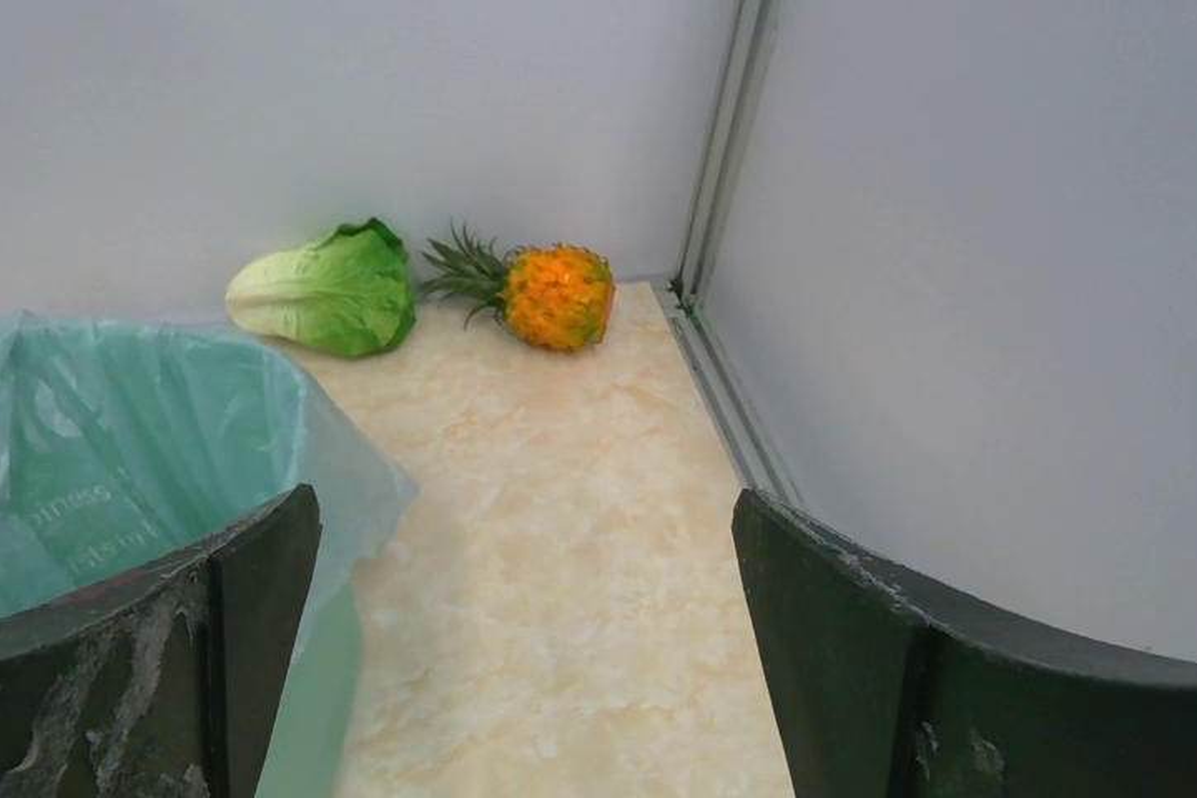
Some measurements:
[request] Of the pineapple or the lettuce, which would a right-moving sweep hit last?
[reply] The pineapple.
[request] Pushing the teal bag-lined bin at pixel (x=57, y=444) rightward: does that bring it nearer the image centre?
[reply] Yes.
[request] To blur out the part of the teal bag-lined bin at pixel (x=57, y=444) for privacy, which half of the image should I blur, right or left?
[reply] Left.
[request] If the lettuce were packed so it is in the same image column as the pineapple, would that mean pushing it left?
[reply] No.
